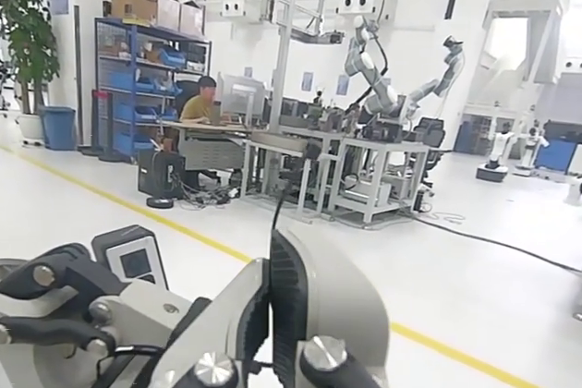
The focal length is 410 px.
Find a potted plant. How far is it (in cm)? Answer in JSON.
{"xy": [25, 17], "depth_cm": 477.6}
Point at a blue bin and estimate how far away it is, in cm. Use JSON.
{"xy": [58, 118], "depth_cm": 499.7}
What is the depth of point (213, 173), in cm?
440.6
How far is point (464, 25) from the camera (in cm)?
585.9
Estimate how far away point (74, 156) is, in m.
5.049
